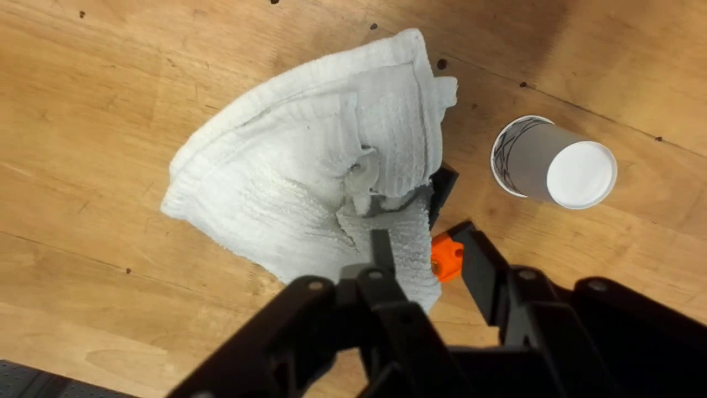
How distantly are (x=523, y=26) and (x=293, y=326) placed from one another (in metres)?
0.360

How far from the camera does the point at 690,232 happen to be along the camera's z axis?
0.412 metres

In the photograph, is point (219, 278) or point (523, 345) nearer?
point (523, 345)

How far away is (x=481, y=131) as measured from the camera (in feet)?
1.260

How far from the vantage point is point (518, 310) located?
0.355ft

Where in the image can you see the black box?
(443, 188)

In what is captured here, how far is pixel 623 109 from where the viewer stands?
38.0cm

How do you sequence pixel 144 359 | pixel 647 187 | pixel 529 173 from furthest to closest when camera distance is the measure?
pixel 144 359
pixel 647 187
pixel 529 173

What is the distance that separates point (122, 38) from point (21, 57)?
0.094 meters

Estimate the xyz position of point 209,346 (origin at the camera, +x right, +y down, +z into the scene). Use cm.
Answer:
(-15.8, 15.8, 44.1)

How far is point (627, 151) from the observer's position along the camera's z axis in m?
0.390

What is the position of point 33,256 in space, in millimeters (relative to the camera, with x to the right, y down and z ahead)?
(-327, 56, 413)

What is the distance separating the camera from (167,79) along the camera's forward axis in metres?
0.369

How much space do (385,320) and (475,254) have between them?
0.070 metres

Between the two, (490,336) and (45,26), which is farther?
(490,336)

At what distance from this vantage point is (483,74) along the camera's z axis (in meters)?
0.370

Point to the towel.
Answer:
(265, 188)

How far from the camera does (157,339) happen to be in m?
0.439

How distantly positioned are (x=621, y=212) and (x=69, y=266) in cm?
56.3
